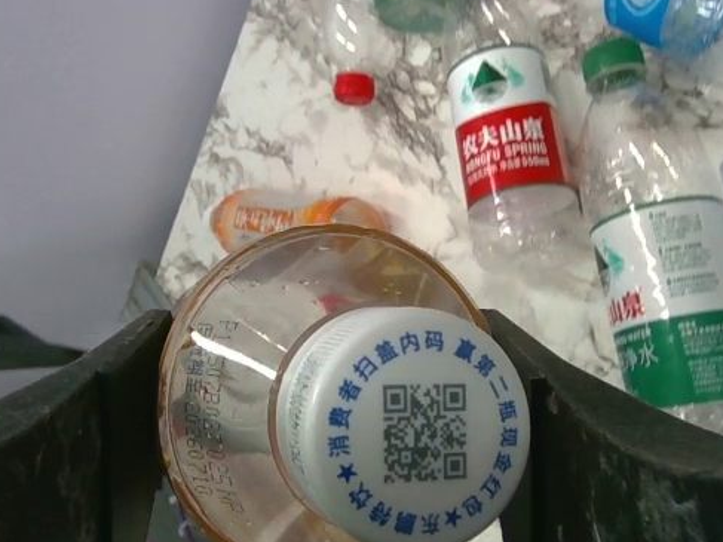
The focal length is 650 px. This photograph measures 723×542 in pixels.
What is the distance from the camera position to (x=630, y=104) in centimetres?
35.4

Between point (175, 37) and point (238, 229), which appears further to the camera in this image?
point (175, 37)

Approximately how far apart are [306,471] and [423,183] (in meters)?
0.42

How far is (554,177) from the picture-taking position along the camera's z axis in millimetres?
359

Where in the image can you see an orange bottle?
(291, 216)

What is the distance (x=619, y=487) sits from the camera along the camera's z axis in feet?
0.24

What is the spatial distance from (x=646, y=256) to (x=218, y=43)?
604 mm

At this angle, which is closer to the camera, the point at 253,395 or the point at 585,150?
the point at 253,395

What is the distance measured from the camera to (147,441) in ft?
0.41

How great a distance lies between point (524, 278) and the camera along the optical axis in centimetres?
41.3

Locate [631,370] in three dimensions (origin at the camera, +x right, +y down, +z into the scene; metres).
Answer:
(0.125, 0.046, 0.301)

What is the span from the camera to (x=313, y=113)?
59.8cm

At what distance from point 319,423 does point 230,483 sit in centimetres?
3.6

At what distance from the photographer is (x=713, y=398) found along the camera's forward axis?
27.2 centimetres

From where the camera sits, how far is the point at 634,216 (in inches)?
11.83

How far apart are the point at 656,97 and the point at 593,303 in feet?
0.40

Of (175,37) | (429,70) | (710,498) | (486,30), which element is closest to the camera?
(710,498)

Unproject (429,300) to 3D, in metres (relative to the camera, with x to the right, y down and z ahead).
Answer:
(0.012, 0.005, 0.117)
